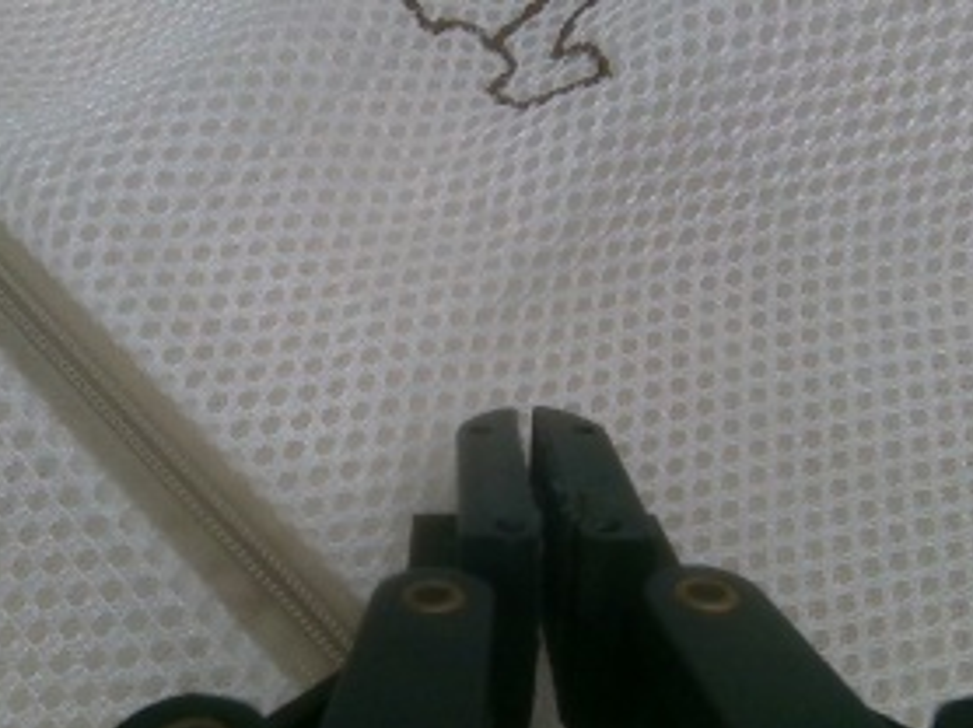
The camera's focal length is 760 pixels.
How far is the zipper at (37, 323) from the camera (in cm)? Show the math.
True size ≈ 1.1 cm
Edges: (9, 350), (68, 295)
Apparent size = √((68 − 9)² + (350 − 295)²) = 81 px
Distance = focal length × true size / apparent size = 760 × 1.1 / 81 = 10.3 cm
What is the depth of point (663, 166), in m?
0.122
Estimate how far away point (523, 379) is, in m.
0.114
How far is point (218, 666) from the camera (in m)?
0.094
